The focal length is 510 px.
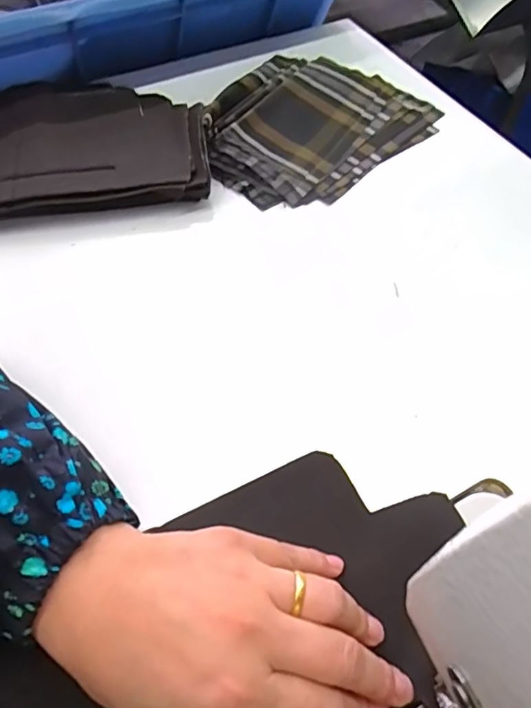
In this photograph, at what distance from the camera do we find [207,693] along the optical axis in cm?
19.6

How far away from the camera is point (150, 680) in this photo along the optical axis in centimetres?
20.2

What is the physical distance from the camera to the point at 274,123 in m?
0.468

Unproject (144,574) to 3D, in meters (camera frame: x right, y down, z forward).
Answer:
(-0.053, 0.096, 0.224)

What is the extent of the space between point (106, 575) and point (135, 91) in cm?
47.1

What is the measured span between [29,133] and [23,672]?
41.9 centimetres

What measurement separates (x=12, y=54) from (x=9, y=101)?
0.132 feet

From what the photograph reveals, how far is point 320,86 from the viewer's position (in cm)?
49.9

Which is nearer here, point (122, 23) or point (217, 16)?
point (122, 23)

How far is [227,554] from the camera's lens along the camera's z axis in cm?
23.1

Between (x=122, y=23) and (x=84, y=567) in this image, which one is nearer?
(x=84, y=567)

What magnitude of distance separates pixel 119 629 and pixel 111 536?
41mm

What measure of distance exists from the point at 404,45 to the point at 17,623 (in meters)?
1.823

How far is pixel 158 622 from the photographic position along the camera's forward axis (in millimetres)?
210

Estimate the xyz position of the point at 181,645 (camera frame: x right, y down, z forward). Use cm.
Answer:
(-3.3, 11.6, 20.4)

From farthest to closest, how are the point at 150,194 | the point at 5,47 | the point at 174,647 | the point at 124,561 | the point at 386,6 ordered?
the point at 386,6, the point at 5,47, the point at 150,194, the point at 124,561, the point at 174,647

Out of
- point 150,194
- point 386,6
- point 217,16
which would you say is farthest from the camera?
point 386,6

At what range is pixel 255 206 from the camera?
436mm

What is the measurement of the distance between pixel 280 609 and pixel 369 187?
1.175 feet

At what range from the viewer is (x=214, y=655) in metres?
0.202

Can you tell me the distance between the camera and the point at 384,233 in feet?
1.503

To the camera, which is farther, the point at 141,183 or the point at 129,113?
the point at 129,113

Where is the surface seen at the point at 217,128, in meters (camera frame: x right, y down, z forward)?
(-0.043, -0.199, 0.452)
